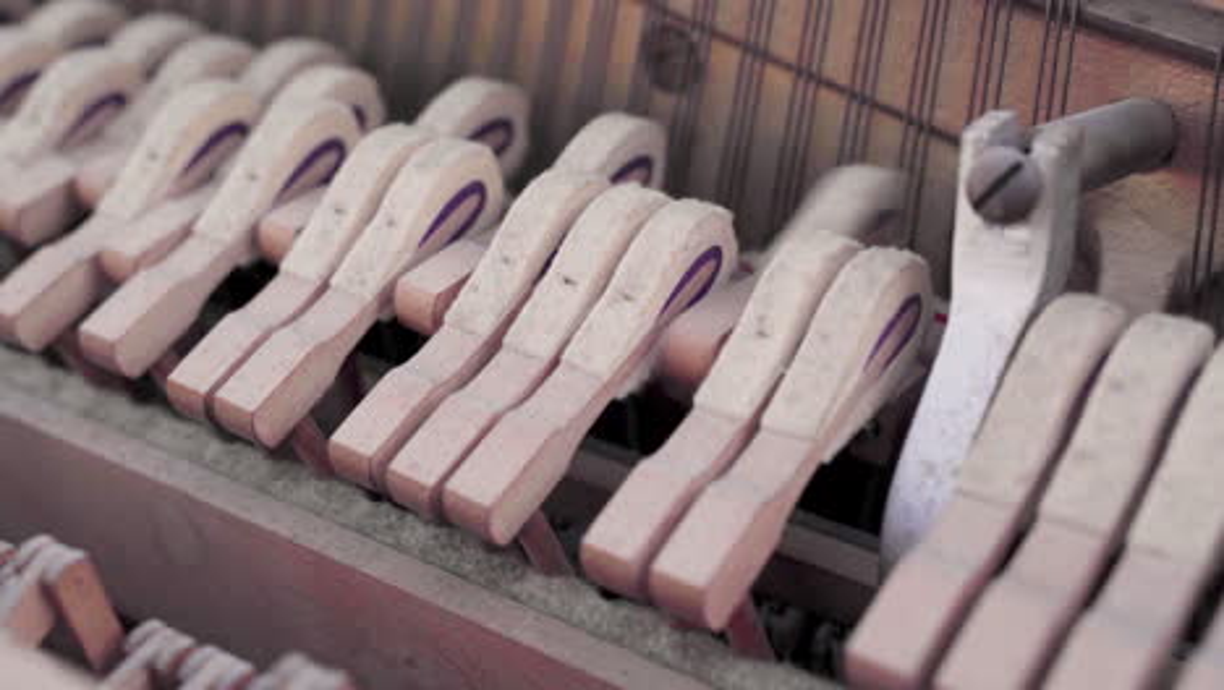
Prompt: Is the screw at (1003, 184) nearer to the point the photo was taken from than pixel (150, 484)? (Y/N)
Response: Y.

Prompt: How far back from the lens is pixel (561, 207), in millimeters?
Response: Approximately 416 mm.

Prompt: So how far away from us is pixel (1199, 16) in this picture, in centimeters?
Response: Looks like 42.4 cm.

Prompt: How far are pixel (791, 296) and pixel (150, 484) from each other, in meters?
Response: It comes to 0.108 m.

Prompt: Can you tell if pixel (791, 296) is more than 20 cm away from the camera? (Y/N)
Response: Y.

